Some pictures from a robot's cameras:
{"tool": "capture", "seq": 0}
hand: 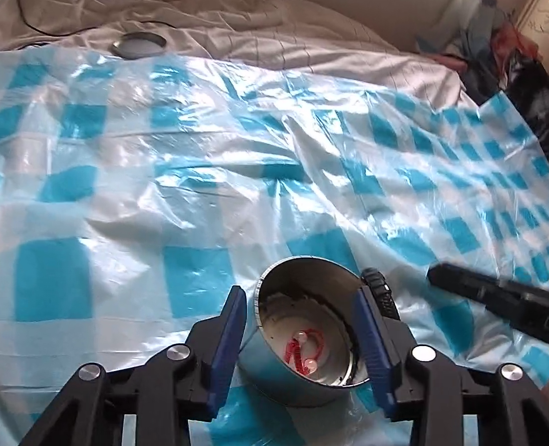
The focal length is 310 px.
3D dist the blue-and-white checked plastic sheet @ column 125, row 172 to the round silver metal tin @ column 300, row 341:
212 millimeters.
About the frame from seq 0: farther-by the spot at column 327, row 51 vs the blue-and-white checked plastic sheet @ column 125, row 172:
337 millimeters.
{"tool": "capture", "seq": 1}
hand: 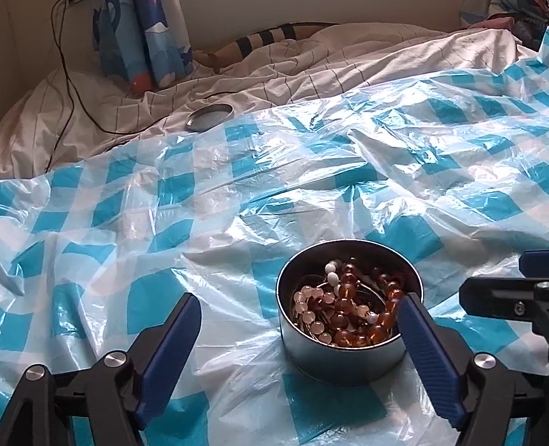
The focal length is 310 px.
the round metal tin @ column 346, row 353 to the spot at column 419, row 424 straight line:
67 millimeters.
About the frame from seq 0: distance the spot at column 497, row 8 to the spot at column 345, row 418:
1474 millimeters.
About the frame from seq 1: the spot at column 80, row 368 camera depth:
191 millimeters.
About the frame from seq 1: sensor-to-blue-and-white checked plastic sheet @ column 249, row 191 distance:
369 millimeters.
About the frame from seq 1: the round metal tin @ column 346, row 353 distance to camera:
159 millimeters.
